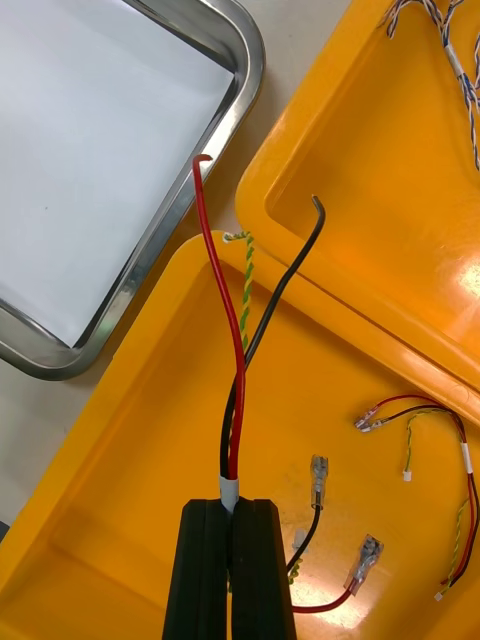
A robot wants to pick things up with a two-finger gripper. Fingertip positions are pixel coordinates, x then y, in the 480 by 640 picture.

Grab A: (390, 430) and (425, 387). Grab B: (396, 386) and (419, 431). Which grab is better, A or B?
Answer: B

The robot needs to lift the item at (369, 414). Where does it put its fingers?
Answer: [[347, 399], [398, 437]]

